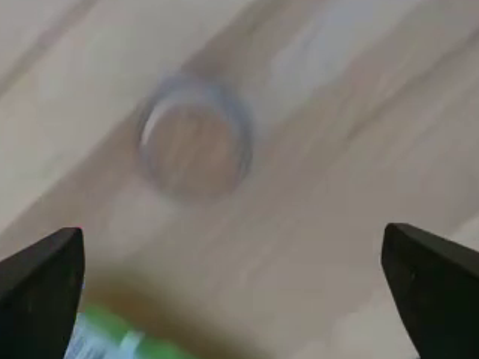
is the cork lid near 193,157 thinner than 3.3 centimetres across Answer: No
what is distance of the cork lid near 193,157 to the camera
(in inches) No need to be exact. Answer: 8 inches
